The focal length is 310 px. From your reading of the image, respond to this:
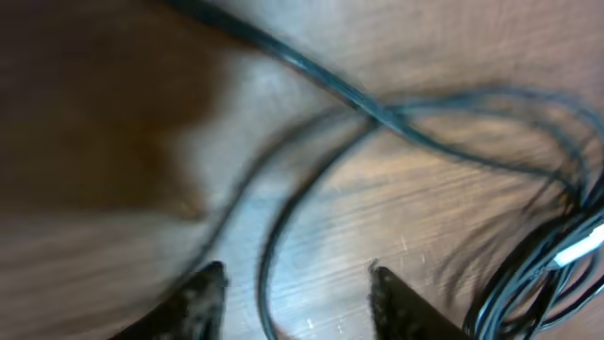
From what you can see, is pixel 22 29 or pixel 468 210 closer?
pixel 22 29

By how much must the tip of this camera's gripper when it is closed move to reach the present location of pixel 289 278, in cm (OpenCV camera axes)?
(-0.5, 1.2, 3.5)

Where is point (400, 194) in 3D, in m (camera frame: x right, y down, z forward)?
(0.041, 0.010, 0.128)

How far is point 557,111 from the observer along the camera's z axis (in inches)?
5.33

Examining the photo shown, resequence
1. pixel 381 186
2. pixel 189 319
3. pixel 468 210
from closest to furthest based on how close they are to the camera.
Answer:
pixel 189 319 → pixel 381 186 → pixel 468 210

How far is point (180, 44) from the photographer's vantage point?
81mm

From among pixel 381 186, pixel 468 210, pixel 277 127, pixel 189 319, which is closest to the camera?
pixel 189 319

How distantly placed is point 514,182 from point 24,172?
0.627 ft

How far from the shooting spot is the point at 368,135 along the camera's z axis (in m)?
0.111

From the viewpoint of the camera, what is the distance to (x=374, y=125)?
11.0 cm

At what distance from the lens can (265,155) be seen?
0.102 m

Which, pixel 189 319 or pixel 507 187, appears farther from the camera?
pixel 507 187

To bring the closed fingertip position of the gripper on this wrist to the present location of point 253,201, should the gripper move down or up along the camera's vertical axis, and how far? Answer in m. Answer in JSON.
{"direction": "up", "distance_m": 0.023}

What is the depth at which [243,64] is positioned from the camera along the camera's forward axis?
0.088 metres

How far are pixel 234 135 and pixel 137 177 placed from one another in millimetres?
32

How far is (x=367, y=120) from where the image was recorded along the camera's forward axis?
4.25 inches

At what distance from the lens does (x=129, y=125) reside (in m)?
0.086

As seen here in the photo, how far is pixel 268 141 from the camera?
100mm

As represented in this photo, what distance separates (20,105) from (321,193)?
0.091 meters

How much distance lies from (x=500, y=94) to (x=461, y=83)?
0.022m

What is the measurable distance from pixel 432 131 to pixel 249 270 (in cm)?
9.0

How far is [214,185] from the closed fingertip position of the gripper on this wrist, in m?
0.041

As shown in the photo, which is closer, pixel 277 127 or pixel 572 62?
pixel 277 127

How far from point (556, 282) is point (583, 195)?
6.2 centimetres

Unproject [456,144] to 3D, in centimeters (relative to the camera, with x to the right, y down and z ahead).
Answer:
(6.3, -1.1, 12.6)

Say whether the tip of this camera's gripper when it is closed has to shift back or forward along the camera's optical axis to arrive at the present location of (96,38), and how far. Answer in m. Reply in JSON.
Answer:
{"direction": "back", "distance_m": 0.020}

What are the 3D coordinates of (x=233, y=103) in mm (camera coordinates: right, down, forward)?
(-21, -20, 92)
